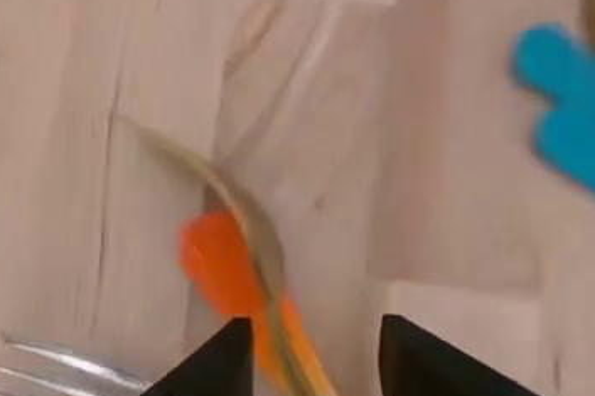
Prompt: Distance, please: fingertips to the gold fork at [265, 251]. [m] Roughly is fine.
Response: 0.04 m.

Prompt: Distance, please: fingertips to the orange handle at [225, 265]. [m] Roughly is fine.
Response: 0.04 m.

